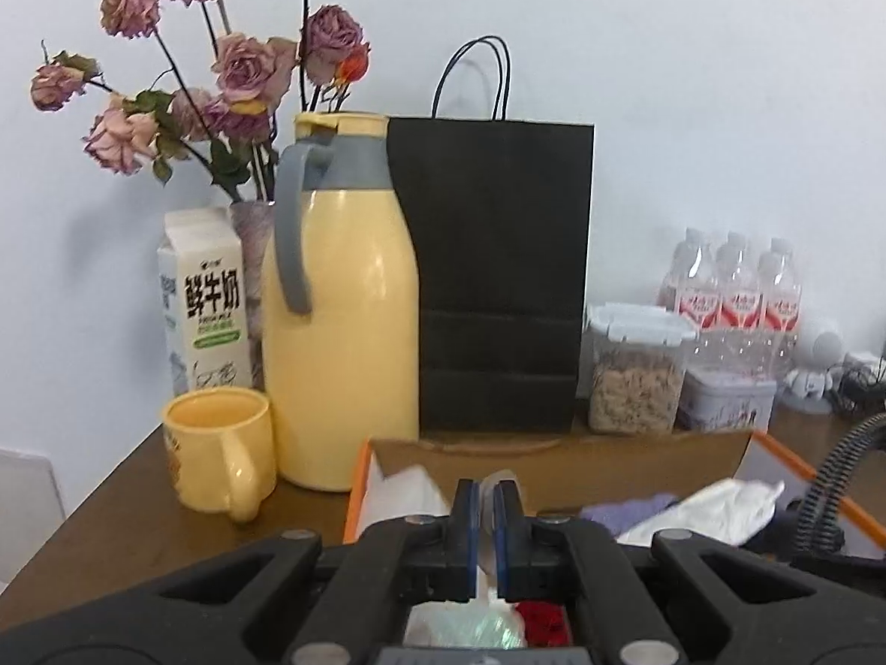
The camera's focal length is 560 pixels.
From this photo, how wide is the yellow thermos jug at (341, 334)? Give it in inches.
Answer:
5.2 in
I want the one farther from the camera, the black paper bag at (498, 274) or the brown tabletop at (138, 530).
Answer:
the black paper bag
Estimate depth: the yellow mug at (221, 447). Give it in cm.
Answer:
39.1 cm
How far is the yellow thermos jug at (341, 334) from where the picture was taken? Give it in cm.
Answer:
43.1 cm
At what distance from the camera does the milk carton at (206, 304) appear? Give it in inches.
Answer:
19.5 in
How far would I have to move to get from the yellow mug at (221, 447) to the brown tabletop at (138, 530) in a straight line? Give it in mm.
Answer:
106 mm
